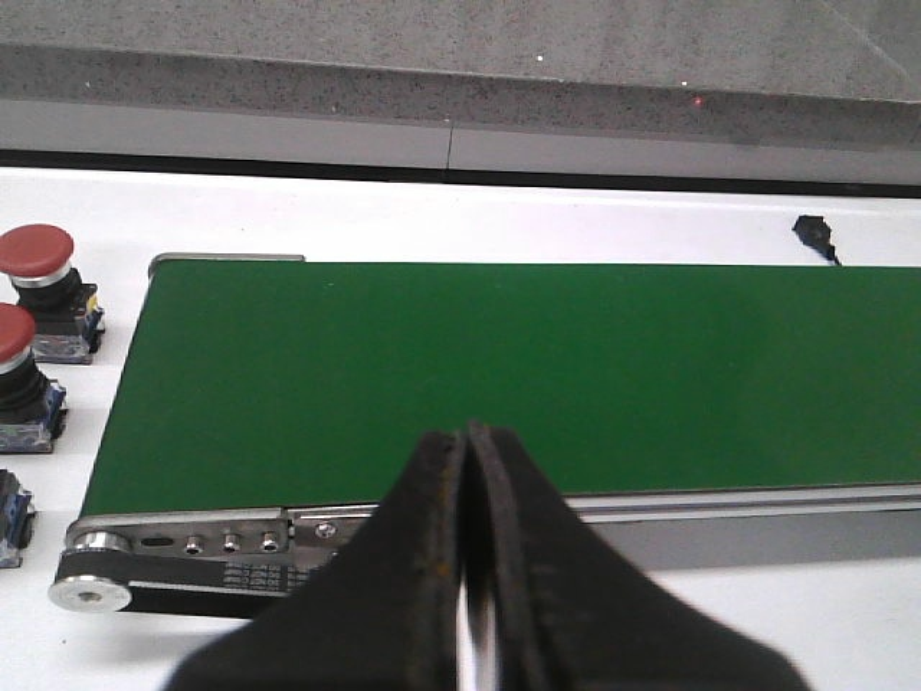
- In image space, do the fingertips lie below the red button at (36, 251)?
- Yes.
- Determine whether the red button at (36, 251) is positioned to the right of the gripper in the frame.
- no
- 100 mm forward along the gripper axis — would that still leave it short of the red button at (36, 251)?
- yes
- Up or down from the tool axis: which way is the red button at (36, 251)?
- For pointing at the red button at (36, 251), the required vertical shift in the gripper's own frame is down.
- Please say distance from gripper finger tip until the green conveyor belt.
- The green conveyor belt lies roughly 226 mm from the fingertips.
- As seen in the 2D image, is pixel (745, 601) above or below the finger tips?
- Pixel (745, 601) appears below the finger tips in the 2D image.
